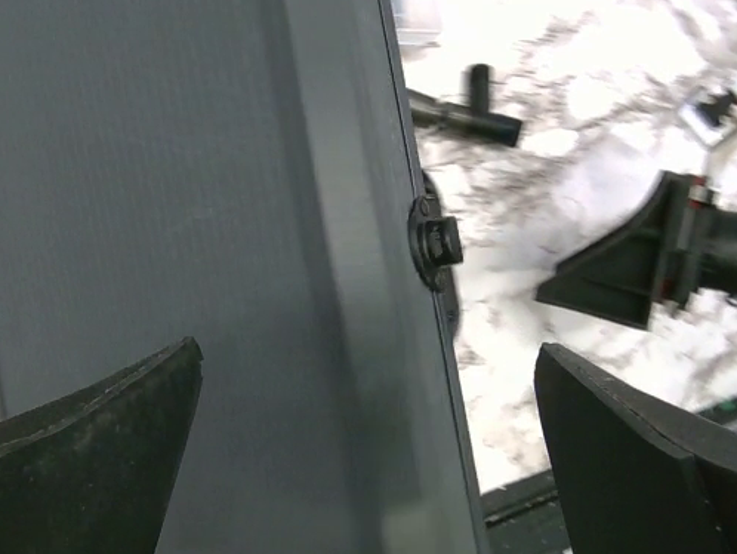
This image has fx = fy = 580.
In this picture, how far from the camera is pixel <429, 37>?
Depth: 481 millimetres.
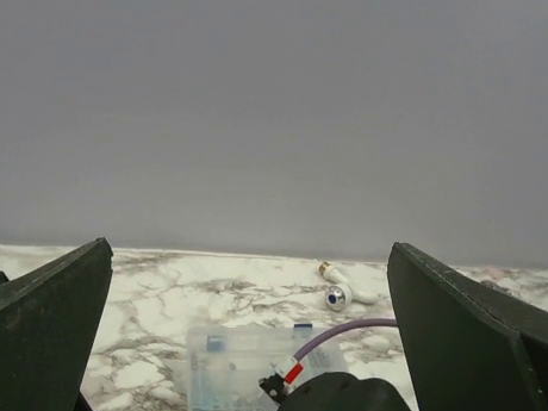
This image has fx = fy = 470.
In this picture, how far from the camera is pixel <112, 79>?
Depth: 640 millimetres.
